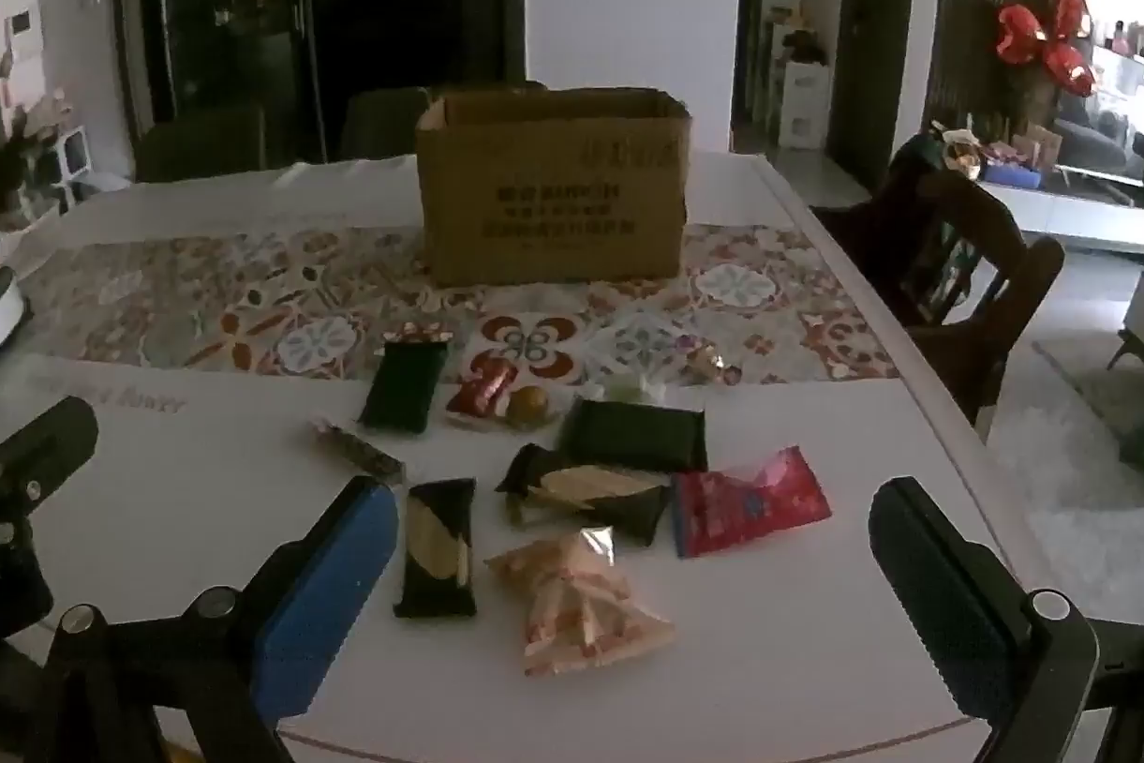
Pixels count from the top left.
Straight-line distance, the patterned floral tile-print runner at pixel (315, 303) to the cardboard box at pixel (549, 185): 24.8 centimeters.
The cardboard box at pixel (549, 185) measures 22.3 centimeters across.
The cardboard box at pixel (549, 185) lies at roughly 46.7 centimeters from the camera.
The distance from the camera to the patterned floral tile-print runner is 48.1 centimeters.
